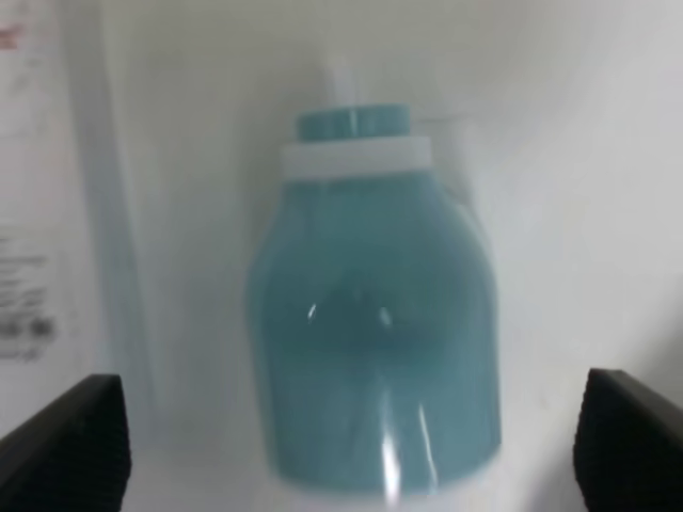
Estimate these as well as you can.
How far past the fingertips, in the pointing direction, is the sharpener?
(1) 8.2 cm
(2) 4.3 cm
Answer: (1)
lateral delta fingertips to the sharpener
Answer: Right 1.0 cm
